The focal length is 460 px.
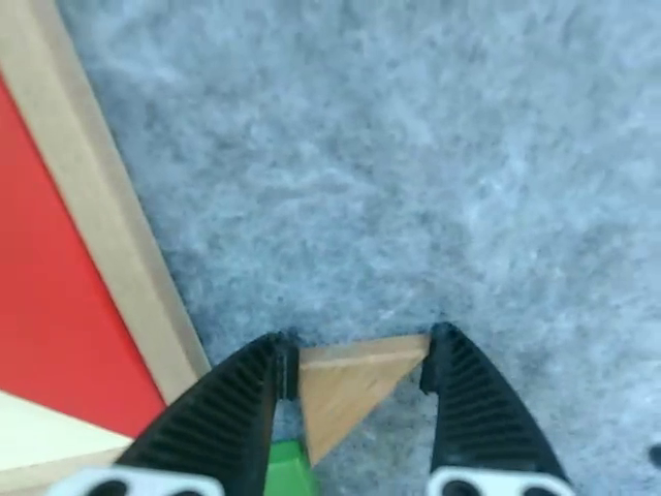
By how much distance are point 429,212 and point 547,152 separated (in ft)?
0.091

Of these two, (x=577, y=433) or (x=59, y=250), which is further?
(x=577, y=433)

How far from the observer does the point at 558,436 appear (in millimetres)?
138

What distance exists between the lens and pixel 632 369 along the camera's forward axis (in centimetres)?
12.8

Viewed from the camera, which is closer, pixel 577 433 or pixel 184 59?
pixel 184 59

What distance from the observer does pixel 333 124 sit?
3.72 inches

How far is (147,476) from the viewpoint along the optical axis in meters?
0.073

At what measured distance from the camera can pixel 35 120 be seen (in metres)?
0.082

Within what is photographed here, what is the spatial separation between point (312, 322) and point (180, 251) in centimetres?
3.6

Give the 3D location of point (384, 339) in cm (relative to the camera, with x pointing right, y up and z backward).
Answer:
(1.1, -2.3, -11.8)

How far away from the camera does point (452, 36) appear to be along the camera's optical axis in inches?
3.49

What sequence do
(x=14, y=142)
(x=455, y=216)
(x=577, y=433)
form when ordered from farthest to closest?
1. (x=577, y=433)
2. (x=455, y=216)
3. (x=14, y=142)

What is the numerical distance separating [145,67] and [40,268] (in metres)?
0.045

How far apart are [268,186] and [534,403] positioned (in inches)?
3.76

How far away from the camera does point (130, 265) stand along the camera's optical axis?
0.096 m

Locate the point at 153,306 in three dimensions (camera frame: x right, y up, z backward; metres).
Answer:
(-0.041, -0.012, -0.101)

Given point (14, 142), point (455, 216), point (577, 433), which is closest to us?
point (14, 142)

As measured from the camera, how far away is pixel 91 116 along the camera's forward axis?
0.284ft

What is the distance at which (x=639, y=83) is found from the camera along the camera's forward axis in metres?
0.094

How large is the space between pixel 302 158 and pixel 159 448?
60mm

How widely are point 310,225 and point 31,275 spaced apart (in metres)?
0.058

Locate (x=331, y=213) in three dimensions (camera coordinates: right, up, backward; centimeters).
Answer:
(-0.3, 0.8, -10.3)
